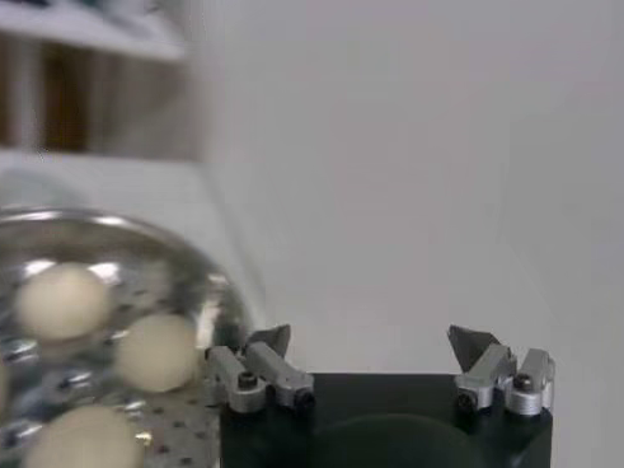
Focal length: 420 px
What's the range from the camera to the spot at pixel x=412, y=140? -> 17.3 in.
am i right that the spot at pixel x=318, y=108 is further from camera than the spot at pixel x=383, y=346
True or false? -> True.
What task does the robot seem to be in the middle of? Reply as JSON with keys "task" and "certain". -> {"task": "handling or loading pale round items in a perforated metal tray", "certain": false}
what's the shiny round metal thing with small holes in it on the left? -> It looks like a perforated metal steamer tray or basket.
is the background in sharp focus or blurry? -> The background is blurry, while the gripper at the bottom edge is sharper.
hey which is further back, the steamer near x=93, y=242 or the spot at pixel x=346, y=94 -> The spot at pixel x=346, y=94.
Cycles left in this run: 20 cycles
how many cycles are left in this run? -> There are 20 cycles left in this run.
